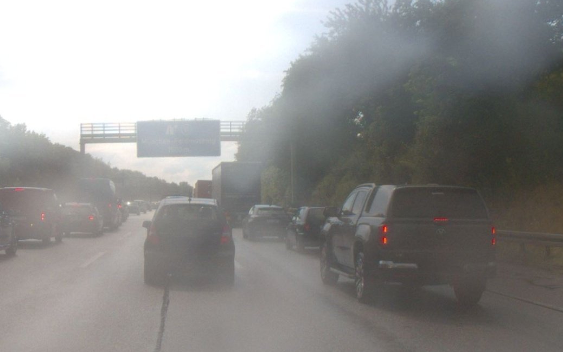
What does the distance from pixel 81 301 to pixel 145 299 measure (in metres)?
1.00

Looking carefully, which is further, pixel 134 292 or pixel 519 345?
pixel 134 292

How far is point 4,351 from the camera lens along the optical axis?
28.5ft

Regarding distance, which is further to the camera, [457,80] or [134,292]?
[457,80]

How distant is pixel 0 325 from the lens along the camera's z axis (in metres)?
10.5

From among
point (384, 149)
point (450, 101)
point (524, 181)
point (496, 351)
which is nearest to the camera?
point (496, 351)

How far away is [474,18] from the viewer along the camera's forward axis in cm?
4002

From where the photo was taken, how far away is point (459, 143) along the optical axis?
4465cm

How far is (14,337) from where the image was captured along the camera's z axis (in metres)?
9.63

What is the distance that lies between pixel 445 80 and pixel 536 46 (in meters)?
4.09

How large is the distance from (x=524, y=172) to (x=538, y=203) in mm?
3289

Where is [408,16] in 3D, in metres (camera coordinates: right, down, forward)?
(8.19, -9.86, 58.22)

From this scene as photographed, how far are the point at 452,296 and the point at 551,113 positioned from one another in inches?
983

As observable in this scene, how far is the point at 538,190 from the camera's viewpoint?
36.8 metres

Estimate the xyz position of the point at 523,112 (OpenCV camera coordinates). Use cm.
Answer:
(1096, -277, 4131)

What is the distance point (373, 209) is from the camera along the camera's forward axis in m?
14.3

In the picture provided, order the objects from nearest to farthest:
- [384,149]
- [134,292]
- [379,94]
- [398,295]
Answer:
[398,295] → [134,292] → [379,94] → [384,149]

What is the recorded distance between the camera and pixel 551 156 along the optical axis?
3615cm

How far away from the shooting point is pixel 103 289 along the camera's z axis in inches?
595

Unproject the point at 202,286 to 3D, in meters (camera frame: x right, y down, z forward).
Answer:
(-1.46, 1.94, 16.06)

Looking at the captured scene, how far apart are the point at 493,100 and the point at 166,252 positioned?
1036 inches

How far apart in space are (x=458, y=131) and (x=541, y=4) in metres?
6.90

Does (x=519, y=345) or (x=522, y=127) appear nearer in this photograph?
(x=519, y=345)
